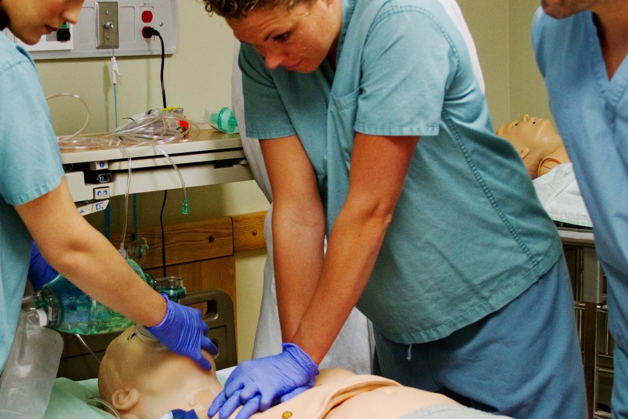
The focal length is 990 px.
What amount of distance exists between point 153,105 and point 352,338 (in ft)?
3.09

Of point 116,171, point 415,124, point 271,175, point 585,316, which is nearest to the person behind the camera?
point 415,124

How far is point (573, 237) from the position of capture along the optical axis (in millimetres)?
2580

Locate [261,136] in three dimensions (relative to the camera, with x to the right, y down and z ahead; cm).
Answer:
(-9, -13, 173)

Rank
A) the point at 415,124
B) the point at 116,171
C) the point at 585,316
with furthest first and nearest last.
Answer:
the point at 585,316, the point at 116,171, the point at 415,124

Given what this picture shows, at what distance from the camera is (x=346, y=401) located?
1.53 meters

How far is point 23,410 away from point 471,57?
3.63 feet

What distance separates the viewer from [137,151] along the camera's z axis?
7.34 feet

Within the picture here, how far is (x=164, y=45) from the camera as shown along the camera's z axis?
2.87 meters

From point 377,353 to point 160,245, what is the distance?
1.14 metres

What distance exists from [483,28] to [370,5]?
227 cm

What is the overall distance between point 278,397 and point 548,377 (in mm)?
472

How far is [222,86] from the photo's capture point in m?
3.04

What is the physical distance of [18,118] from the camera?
1.35 metres

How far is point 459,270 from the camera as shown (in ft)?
5.37

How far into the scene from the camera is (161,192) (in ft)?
9.54

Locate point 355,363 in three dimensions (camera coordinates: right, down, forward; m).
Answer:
(0.10, 0.38, 2.46)

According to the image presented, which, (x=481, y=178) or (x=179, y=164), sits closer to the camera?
(x=481, y=178)

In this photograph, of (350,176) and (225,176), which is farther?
(225,176)

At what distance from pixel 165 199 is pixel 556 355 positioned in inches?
58.3

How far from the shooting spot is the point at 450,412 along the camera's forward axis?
144 centimetres

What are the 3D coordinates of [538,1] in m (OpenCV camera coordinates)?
(0.80, -0.74, 3.61)

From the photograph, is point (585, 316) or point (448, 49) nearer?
point (448, 49)
